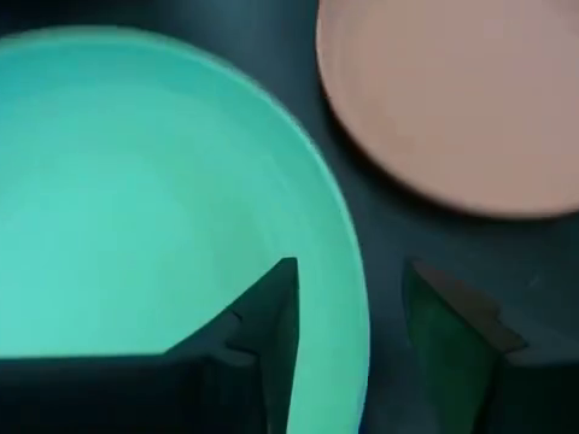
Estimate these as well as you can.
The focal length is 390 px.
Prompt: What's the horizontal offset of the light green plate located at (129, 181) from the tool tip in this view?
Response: left 10.3 cm

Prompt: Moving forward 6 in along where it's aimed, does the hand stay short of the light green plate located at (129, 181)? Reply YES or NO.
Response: NO

